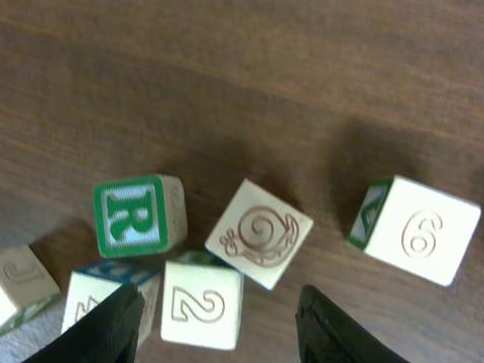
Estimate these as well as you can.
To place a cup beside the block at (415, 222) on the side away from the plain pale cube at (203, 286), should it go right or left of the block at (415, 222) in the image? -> right
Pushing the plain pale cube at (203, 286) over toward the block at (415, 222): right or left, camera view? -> right
